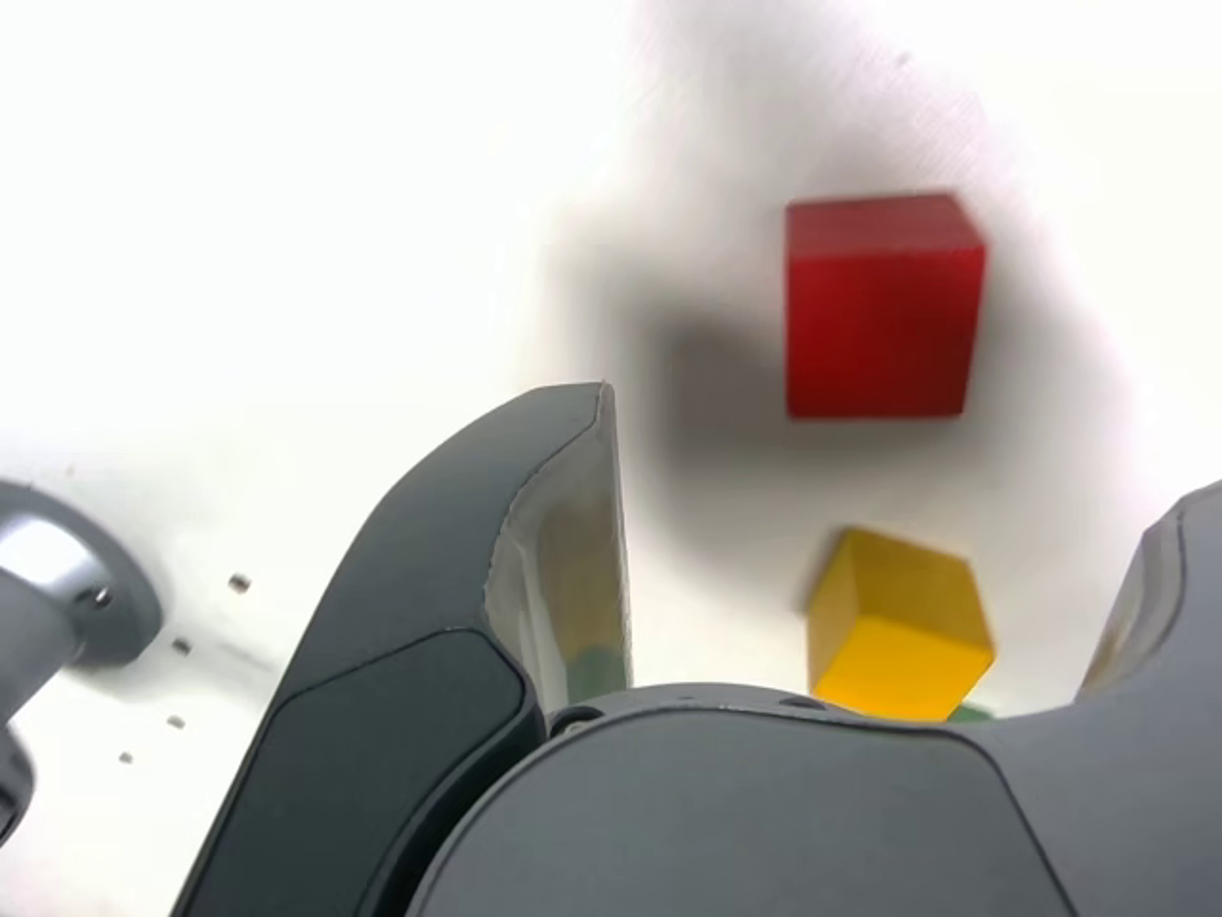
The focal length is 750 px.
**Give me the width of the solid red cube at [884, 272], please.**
0.038 m

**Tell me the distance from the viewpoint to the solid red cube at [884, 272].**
0.151 m

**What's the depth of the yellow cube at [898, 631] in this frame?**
0.207 m

